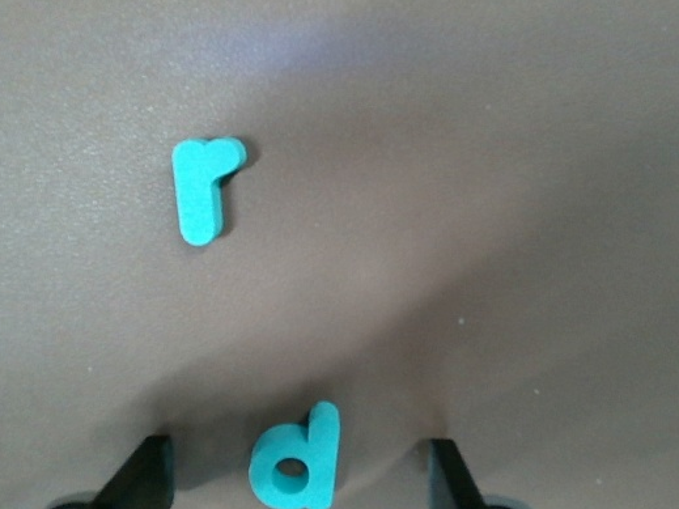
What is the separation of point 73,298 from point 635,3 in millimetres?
160

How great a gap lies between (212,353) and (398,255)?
2.28 inches

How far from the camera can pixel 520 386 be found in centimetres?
14.3

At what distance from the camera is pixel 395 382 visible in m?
0.142

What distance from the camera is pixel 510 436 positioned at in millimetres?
147

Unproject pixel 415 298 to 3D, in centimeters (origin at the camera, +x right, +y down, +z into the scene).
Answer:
(2.1, 1.2, 13.7)

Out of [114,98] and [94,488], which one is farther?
[94,488]

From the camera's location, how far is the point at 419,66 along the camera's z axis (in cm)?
12.4

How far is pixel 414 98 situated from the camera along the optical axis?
12.5 centimetres

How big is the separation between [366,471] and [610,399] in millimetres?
74

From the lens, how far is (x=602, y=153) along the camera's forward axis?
129mm

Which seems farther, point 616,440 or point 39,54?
point 616,440

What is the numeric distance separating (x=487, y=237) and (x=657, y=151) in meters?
0.048

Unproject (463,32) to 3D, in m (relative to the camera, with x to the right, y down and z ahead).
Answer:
(0.030, -0.053, 0.122)

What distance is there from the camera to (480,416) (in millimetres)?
145

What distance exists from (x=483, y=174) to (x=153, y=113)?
84 mm

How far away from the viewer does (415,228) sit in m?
0.133

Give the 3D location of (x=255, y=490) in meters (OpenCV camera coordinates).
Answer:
(-0.024, 0.066, 0.140)

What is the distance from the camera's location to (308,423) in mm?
144

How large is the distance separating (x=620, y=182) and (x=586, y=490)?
93 mm
